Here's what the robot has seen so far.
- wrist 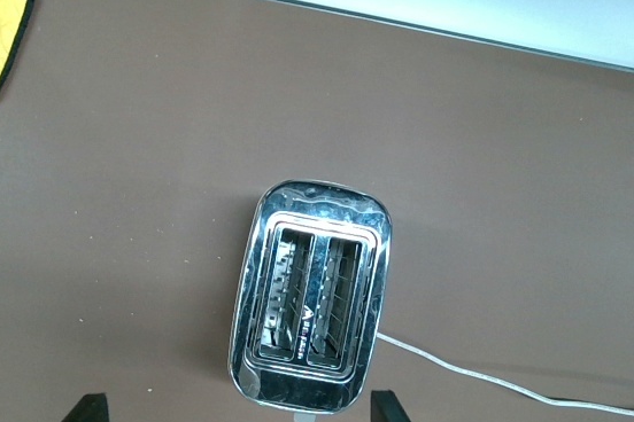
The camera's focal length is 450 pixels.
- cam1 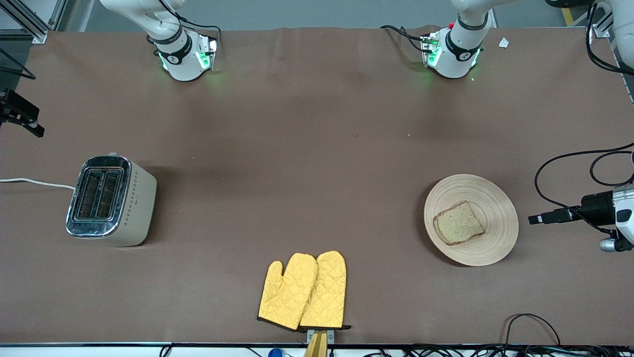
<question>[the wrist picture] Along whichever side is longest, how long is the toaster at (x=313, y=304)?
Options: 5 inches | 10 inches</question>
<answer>10 inches</answer>
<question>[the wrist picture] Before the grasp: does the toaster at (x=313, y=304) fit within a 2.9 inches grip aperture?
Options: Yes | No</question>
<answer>No</answer>
